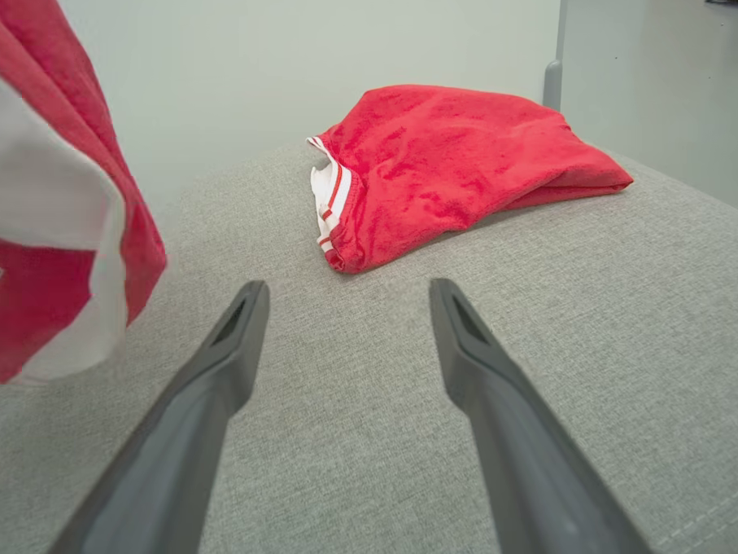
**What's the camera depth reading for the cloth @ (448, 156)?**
I'd say 30.2 cm.

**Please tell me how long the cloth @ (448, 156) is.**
Probably 21.2 cm.

